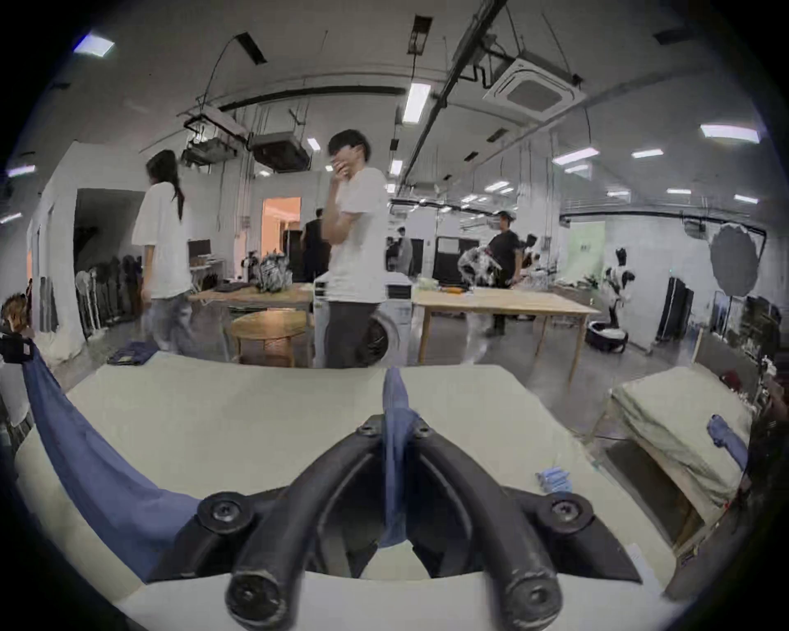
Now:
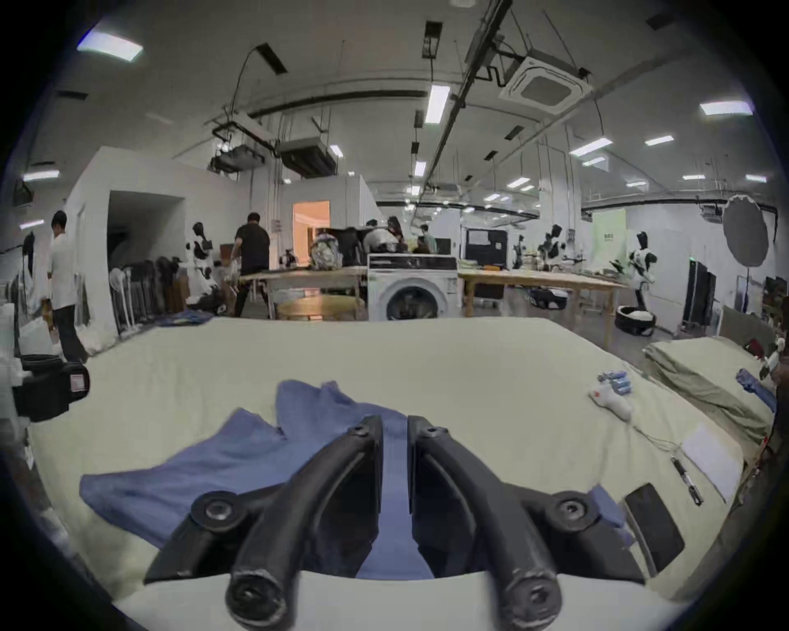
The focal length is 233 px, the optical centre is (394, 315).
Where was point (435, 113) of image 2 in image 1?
[414, 112]
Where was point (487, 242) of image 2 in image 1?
[457, 250]
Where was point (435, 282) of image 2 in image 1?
[387, 312]
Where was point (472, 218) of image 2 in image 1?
[448, 217]
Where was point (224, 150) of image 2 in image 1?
[196, 143]
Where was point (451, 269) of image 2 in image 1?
[405, 298]
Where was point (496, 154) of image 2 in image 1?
[476, 156]
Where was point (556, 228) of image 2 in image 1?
[531, 238]
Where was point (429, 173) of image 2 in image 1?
[406, 171]
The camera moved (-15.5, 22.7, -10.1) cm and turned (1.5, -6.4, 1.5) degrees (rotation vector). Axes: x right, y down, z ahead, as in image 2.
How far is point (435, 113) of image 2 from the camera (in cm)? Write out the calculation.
Same point in image 1: (414, 112)
Lens distortion: too large to triangulate
Depth by eye ~ 303.5 cm
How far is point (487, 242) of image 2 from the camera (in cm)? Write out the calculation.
Same point in image 1: (457, 250)
Lens distortion: too large to triangulate
Depth by eye ~ 329.8 cm
